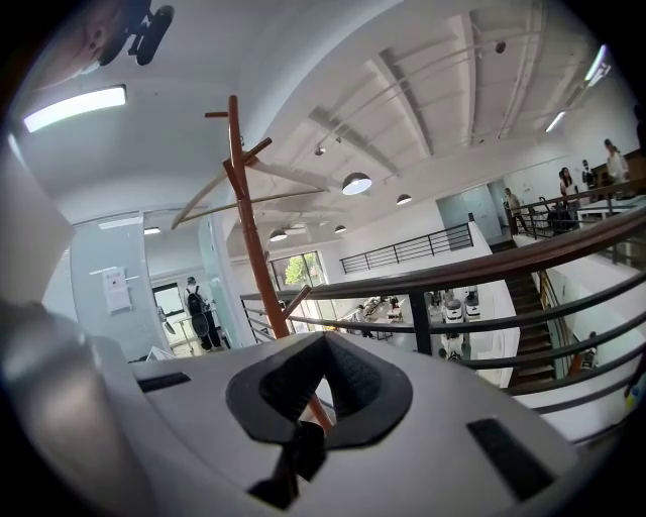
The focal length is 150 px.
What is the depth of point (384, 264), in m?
6.023
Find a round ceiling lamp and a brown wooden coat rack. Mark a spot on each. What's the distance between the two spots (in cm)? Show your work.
Round ceiling lamp: at (353, 183), depth ≈ 224.4 cm
Brown wooden coat rack: at (245, 213), depth ≈ 31.1 cm
Gap across the image ≈ 123.9 cm
Depth gap = 224.4 - 31.1 = 193.3 cm
Straight-line distance = √(gap across the image² + depth gap²) = √(123.9² + 193.3²) = 229.6 cm
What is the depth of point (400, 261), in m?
5.524
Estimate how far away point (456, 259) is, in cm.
414.9
